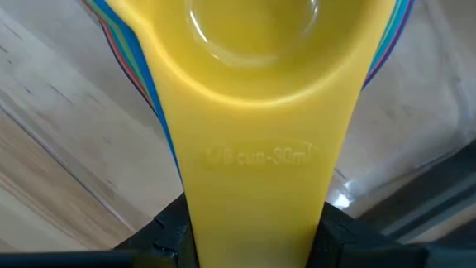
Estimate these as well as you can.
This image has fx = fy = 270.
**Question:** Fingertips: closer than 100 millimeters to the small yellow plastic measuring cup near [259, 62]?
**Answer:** yes

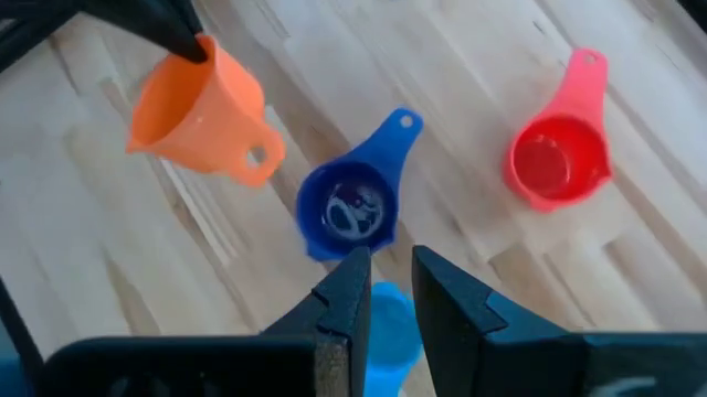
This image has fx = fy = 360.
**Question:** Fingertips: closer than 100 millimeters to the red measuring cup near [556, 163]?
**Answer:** no

